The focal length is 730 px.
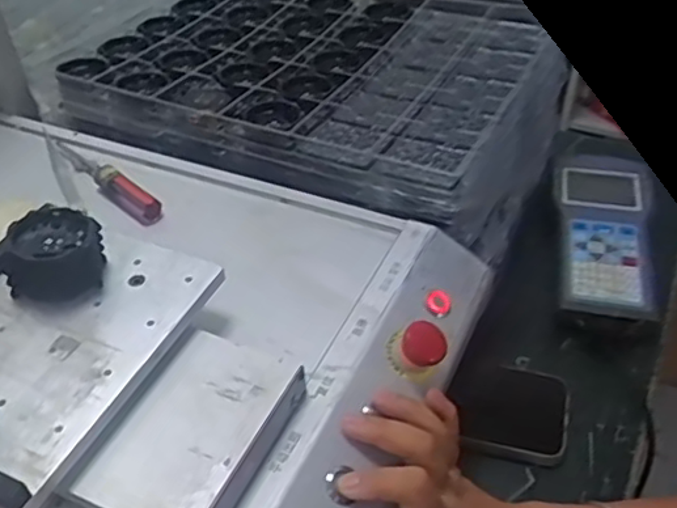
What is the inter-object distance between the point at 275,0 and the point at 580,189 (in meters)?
0.36

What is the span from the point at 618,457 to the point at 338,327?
248mm

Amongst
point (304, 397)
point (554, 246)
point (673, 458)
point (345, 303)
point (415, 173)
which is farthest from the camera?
point (673, 458)

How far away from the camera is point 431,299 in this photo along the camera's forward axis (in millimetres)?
490

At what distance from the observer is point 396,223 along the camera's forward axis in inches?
21.01

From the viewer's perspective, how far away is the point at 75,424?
1.240 feet

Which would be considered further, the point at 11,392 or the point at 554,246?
the point at 554,246

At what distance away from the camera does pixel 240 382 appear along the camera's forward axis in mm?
418

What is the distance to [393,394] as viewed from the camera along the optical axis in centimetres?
43.5

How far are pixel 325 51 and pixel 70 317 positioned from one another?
1.160 feet

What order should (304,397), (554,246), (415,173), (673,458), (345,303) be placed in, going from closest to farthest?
(304,397)
(345,303)
(415,173)
(554,246)
(673,458)

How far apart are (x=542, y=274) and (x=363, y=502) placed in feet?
1.28

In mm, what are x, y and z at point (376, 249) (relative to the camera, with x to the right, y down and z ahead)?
(27, -3, 514)

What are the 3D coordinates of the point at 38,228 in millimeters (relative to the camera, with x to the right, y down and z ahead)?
(-185, -16, 448)

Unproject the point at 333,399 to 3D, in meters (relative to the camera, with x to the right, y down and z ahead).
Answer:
(-0.003, 0.087, 0.432)

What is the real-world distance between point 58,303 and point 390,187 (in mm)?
240

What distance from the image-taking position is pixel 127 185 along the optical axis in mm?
571

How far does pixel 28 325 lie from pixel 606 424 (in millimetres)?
428

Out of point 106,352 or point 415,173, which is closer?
point 106,352

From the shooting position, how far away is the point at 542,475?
1.768ft

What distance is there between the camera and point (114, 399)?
0.39 metres

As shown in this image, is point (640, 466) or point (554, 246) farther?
point (554, 246)

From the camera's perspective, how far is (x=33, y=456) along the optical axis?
366 mm
